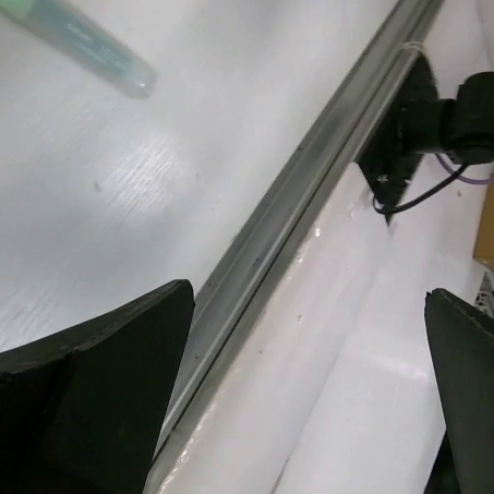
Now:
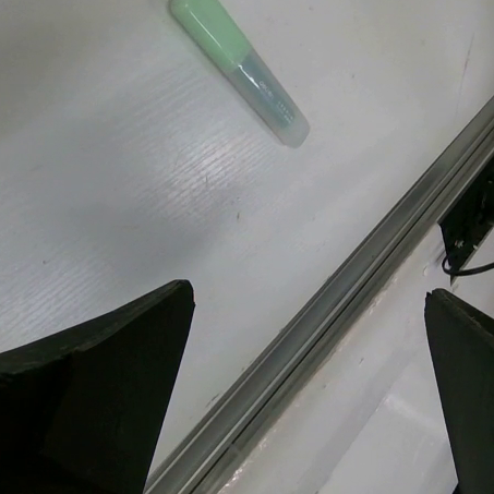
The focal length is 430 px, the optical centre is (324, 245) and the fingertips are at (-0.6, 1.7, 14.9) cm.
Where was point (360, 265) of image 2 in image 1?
[272, 219]
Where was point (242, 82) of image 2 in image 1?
[44, 28]
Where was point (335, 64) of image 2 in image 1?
out of view
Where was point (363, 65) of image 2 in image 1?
out of view
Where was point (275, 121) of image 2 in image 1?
[107, 71]
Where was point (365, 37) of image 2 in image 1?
out of view
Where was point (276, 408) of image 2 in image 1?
[209, 385]
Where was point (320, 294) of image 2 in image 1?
[232, 261]
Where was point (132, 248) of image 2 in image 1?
out of view
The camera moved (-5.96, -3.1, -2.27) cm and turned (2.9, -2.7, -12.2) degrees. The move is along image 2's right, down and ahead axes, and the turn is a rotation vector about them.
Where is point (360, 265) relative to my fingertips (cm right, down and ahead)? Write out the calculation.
Same point in image 1: (272, 219)
Lens distortion: small
Corrected for the turn = (272, 219) rotated by (-2.9, 2.7, 12.2) degrees = (297, 233)
Parallax in x = 297 - 360 = -63 px
Pixels from centre = 297 - 324 = -27 px
Depth = (focal length * move right - pixels from centre * move ahead) / parallax = (430 * (-5.96) - (-27) * (-2.27)) / (-63) = (-2562.8 - 61.29) / (-63) = -2624.09 / (-63) = 41.7 cm
Right of the camera = (x - centre x) * depth / focal length = (360 - 324) * 41.7 / 430 = 3.5 cm
Down from the camera = (y - centre y) * depth / focal length = (265 - 245) * 41.7 / 430 = 1.9 cm
From the fingertips = (right, down, depth) - fingertips = (3.5, 1.9, 41.7) - (-0.6, 1.7, 14.9) = (4.1, 0.2, 26.8) cm
Would closing now pinch that exact spot? no
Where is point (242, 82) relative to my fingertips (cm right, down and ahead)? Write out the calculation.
Same point in image 1: (44, 28)
Lens distortion: small
Corrected for the turn = (44, 28) rotated by (-2.9, 2.7, 12.2) degrees = (125, 11)
Parallax in x = 125 - 242 = -117 px
Pixels from centre = 125 - 324 = -199 px
Depth = (focal length * move right - pixels from centre * move ahead) / parallax = (430 * (-5.96) - (-199) * (-2.27)) / (-117) = (-2562.8 - 451.73) / (-117) = -3014.53 / (-117) = 25.8 cm
Right of the camera = (x - centre x) * depth / focal length = (242 - 324) * 25.8 / 430 = -4.9 cm
Down from the camera = (y - centre y) * depth / focal length = (82 - 245) * 25.8 / 430 = -9.8 cm
From the fingertips = (right, down, depth) - fingertips = (-4.9, -9.8, 25.8) - (-0.6, 1.7, 14.9) = (-4.3, -11.5, 10.9) cm
Would closing now pinch that exact spot? no
